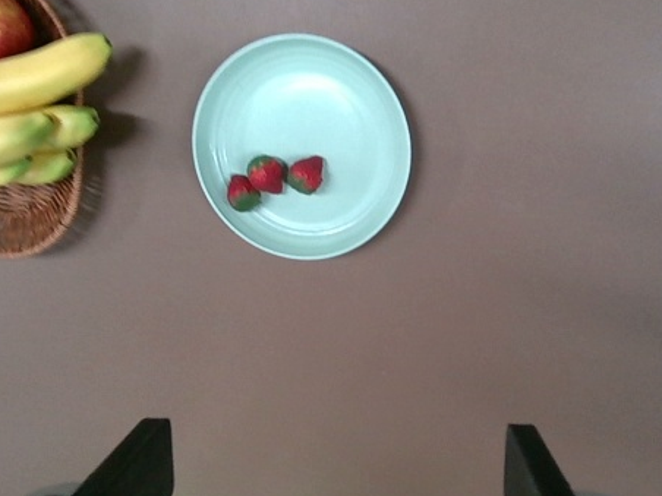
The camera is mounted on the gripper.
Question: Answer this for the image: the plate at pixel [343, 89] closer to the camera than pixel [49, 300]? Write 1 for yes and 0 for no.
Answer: 1

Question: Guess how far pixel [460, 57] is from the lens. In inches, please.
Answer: Around 18.6 in.

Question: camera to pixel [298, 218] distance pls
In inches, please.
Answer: Around 21.4 in.

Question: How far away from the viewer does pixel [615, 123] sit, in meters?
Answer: Around 0.460 m.

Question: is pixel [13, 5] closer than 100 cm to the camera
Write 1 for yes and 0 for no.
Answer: 1

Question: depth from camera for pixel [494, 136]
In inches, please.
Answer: Around 19.1 in.

